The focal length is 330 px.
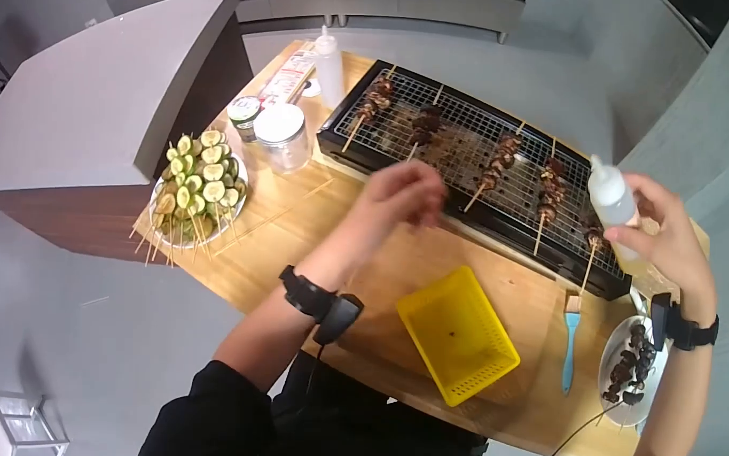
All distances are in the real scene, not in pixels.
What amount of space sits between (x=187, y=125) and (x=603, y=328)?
0.92 meters

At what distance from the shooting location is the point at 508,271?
0.49 m

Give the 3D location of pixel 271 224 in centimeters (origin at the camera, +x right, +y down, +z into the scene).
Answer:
(-15.7, -0.7, 54.1)

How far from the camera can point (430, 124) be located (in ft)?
1.69

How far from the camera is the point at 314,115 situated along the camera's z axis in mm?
634

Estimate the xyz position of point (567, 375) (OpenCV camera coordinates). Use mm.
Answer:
(336, 243, 428)

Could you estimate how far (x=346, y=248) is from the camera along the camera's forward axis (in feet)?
1.23

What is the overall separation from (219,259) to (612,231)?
0.56 meters

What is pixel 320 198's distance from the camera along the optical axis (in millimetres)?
558

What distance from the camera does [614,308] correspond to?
48.2 cm

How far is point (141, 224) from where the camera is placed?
1.758 ft

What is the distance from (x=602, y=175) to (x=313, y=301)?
0.35 metres

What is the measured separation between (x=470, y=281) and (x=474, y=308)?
0.04m

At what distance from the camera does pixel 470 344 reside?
450mm

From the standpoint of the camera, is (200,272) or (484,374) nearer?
(484,374)

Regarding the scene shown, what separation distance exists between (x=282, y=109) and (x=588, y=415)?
761 mm

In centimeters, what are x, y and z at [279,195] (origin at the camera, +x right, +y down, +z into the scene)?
(-14.8, -5.7, 55.8)

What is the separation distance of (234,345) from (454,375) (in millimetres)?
314

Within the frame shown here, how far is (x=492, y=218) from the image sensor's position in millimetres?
533
